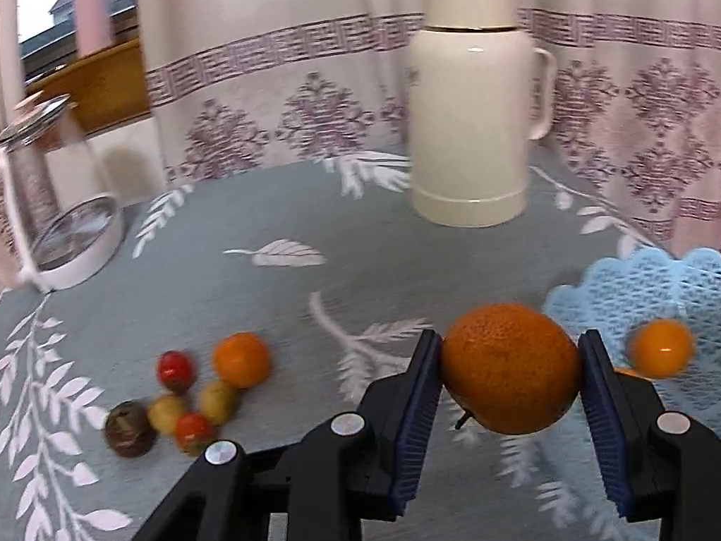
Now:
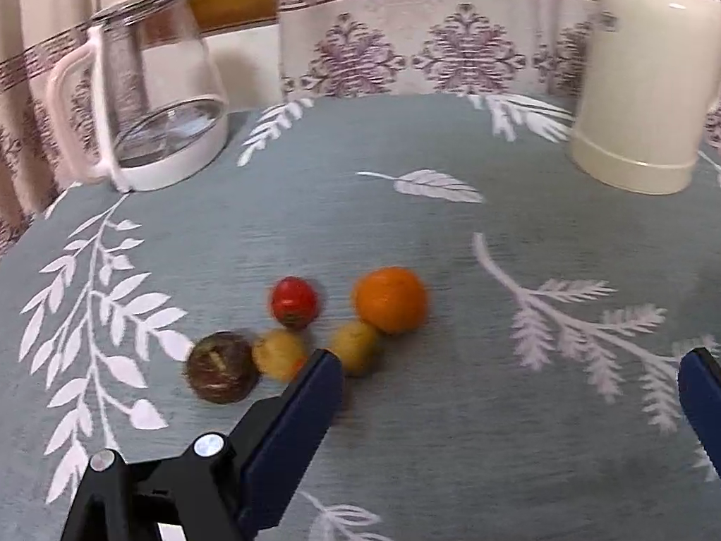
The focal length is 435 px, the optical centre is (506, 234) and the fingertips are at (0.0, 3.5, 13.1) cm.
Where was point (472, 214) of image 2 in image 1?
[314, 275]
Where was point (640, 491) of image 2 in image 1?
[447, 498]
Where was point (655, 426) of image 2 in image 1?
[459, 442]
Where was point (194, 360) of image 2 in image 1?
[108, 426]
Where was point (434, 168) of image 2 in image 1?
[287, 237]
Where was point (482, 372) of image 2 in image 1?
[314, 410]
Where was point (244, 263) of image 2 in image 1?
[141, 344]
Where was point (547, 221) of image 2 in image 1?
[378, 271]
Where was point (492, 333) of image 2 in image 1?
[323, 377]
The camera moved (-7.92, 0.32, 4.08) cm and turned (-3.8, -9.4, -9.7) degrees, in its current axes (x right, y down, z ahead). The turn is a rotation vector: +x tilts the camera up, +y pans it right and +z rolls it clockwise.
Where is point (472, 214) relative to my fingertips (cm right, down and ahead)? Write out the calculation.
In image 1: (314, 275)
Lens distortion: too large to triangulate
Depth ≈ 31.5 cm
Right of the camera = (x - centre x) · depth / focal length = (472 - 506) · 31.5 / 435 = -2.5 cm
Down from the camera = (y - centre y) · depth / focal length = (214 - 234) · 31.5 / 435 = -1.4 cm
From the fingertips = (right, down, depth) - fingertips = (-2.5, -1.4, 31.5) - (0.0, 3.5, 13.1) = (-2.5, -4.9, 18.4) cm
Would the fingertips close on that exact spot? no
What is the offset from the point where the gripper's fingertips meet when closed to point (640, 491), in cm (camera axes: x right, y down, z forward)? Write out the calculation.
In image 1: (447, 498)
Lens distortion: too large to triangulate
Depth ≈ 16.3 cm
Right of the camera ≈ 6.0 cm
Down from the camera ≈ 11.5 cm
From the fingertips = (right, down, depth) - fingertips = (6.0, 11.5, 16.3) - (0.0, 3.5, 13.1) = (6.0, 8.0, 3.2) cm
Would the fingertips close on that exact spot? no
